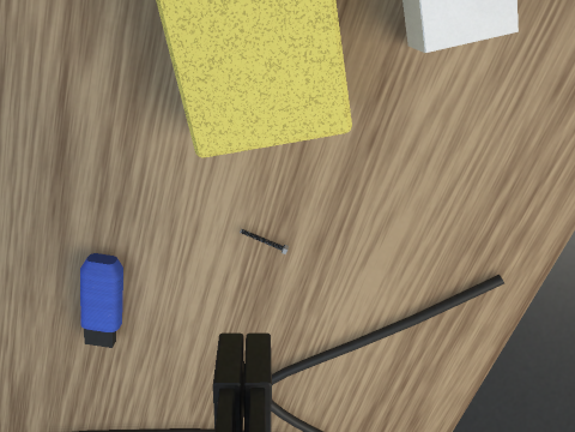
What's the depth to the bolt near x=262, y=240, in mm? Roughly is fine. Leave out the unit.
256
For my depth test, please say which of the sponge near x=256, y=71 and the plug near x=101, y=299 is the farther object.
plug
Looking at this photo, what's the depth of the spot at pixel x=504, y=187, in mm? Roughly is fine. Leave out the unit.
245
closest to cam between the spot at pixel x=409, y=185 and the spot at pixel x=198, y=65?
spot at pixel x=198, y=65
Can you tell how much farther the camera is from the spot at pixel x=169, y=418 than from the spot at pixel x=212, y=258, in mm? Roughly is fine. Leave out the unit.
46
Can you tell me whether the spot at pixel x=325, y=105 or the spot at pixel x=327, y=193 is closer to the camera?
spot at pixel x=325, y=105
distance from the bolt near x=262, y=240 to the sponge near x=256, y=71, in mm? Roughly is fine. Leave out the unit.
96
Please give distance of the plug near x=101, y=299 from the spot at pixel x=409, y=185. I need it in mm. Roughly is fine. Leave out the unit.
170
